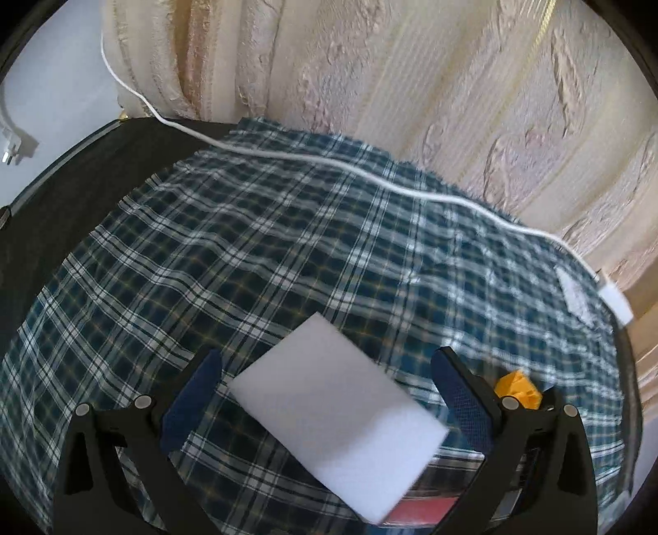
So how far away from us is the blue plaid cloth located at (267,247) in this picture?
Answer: 17.2 cm.
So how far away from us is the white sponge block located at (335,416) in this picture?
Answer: 8.7 cm.
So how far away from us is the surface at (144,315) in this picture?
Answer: 12.2 cm.
